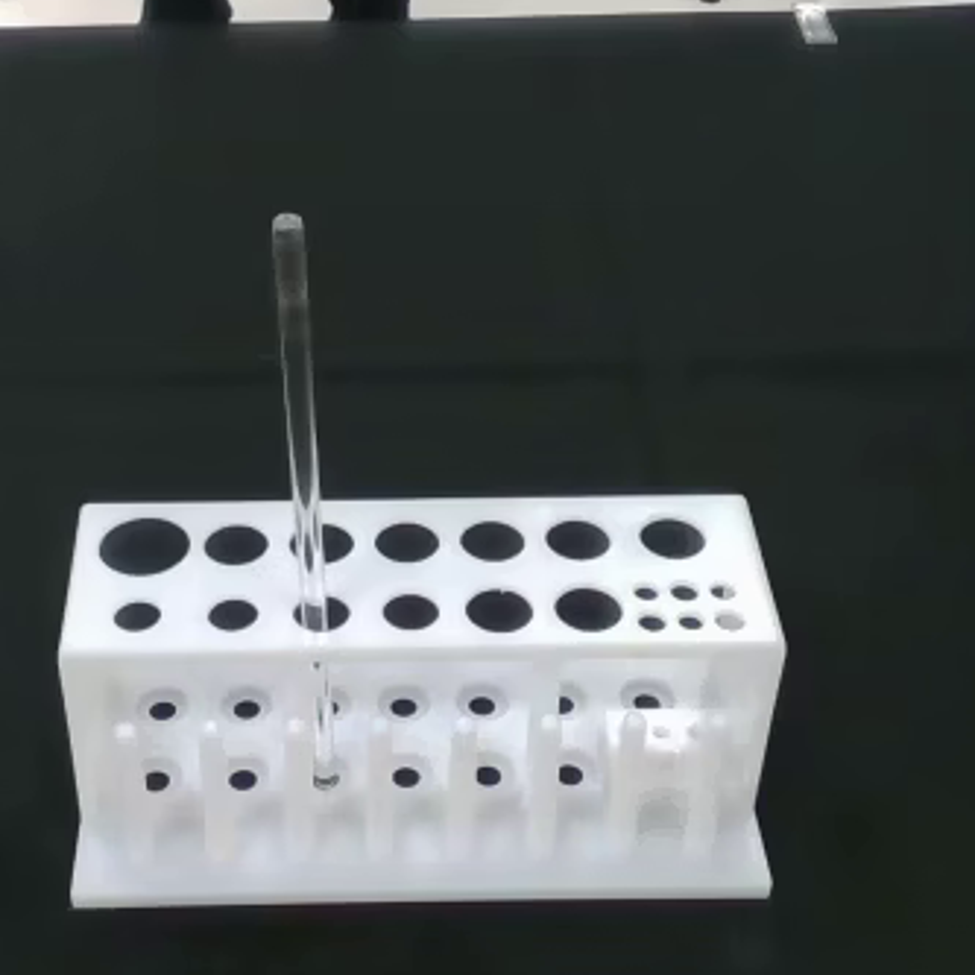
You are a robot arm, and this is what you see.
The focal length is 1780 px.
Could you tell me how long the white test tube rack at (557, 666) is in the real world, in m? about 0.226 m
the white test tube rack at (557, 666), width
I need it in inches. about 5.2 in
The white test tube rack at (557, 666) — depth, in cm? about 56.1 cm
